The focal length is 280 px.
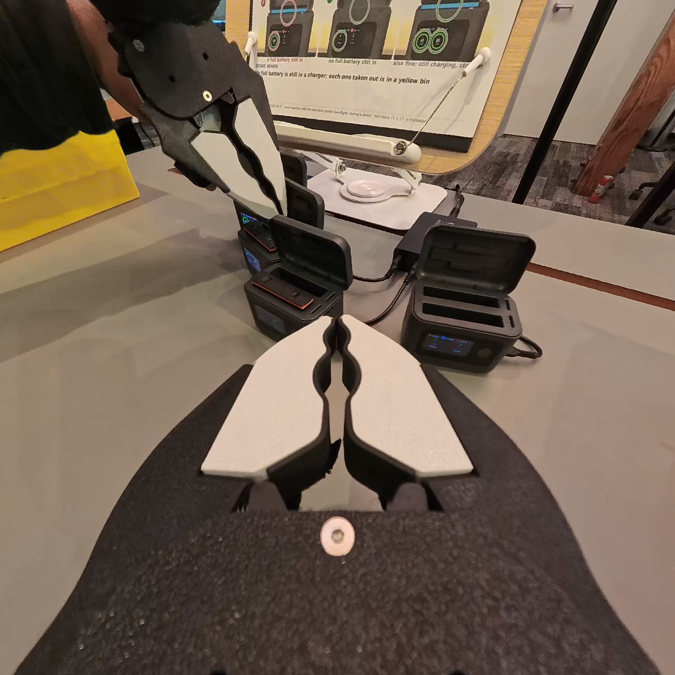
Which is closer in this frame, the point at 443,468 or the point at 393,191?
the point at 443,468

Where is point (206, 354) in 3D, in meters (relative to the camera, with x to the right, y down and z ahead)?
(-0.114, 0.015, 0.248)

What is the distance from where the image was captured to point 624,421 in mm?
200

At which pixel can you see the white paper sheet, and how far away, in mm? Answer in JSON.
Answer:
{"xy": [365, 87], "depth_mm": 288}

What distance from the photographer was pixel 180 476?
6.2cm

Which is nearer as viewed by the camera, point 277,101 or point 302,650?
point 302,650

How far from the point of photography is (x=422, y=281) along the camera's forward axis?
8.83 inches

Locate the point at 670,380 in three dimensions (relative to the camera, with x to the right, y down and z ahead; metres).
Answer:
(0.261, 0.033, 0.222)

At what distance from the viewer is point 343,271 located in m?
0.217

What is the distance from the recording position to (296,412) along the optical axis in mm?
78

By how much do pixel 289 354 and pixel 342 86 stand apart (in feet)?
1.101

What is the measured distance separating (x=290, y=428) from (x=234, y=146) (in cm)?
24.9

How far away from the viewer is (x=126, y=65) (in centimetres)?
18.1

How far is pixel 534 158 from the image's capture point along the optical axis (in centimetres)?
117.4

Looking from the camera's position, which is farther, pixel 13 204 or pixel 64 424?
pixel 13 204

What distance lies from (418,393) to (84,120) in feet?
1.074

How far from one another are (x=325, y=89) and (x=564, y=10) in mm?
3728

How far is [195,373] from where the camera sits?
23.3 centimetres
